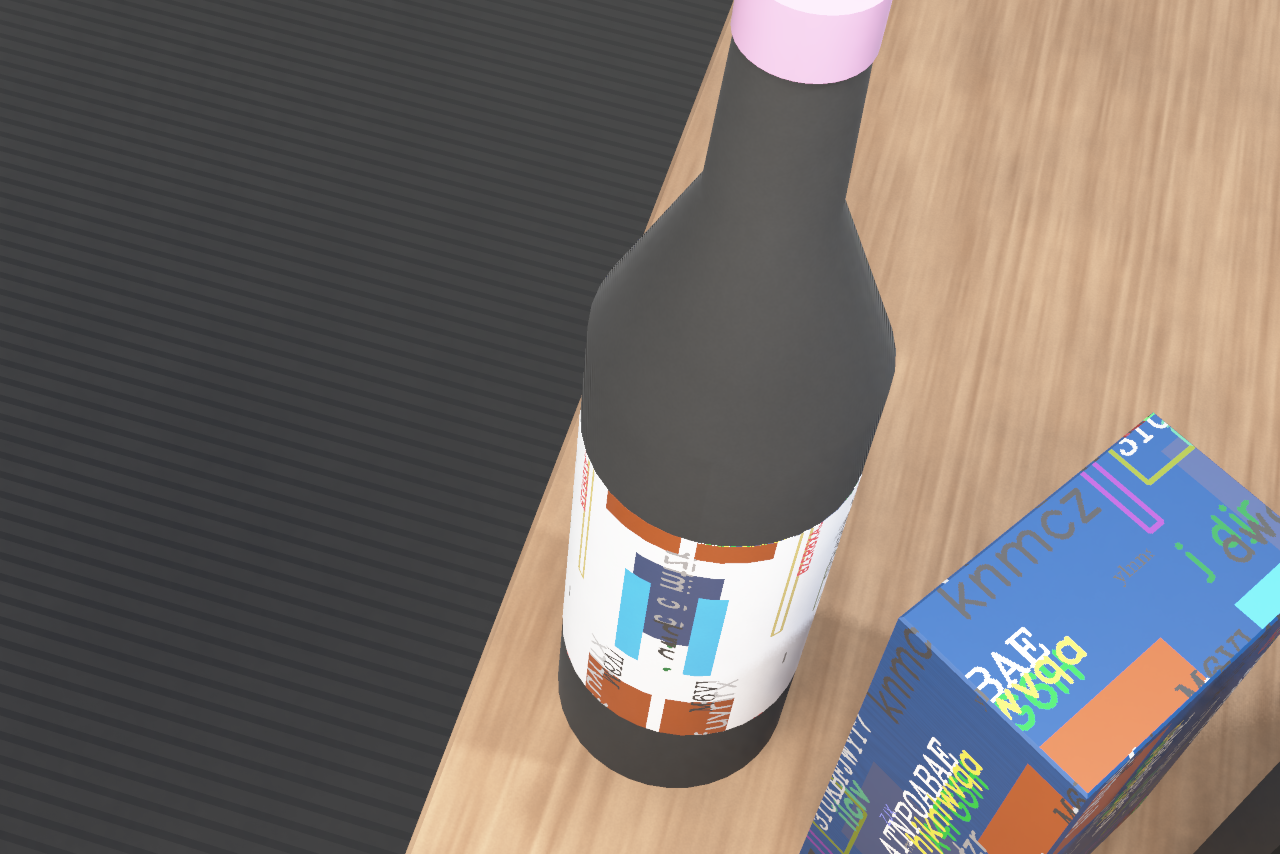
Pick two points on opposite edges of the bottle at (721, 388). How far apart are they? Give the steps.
Actual span ≈ 7.3 cm
Endpoints: (583, 376), (884, 403)
Span in the image = √((884 - 583)² + (403 - 376)²) = 302 px
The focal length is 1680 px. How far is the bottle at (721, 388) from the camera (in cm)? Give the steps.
Distance from the camera = focal length · actual span / span in the image = 1680 · 7.3 / 302 = 40.6 cm
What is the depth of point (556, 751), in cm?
54.6
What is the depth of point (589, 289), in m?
1.613
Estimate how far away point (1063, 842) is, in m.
0.422
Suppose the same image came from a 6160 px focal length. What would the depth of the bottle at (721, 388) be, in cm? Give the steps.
Distance from the camera = focal length · actual span / span in the image = 6160 · 7.3 / 302 = 148.9 cm
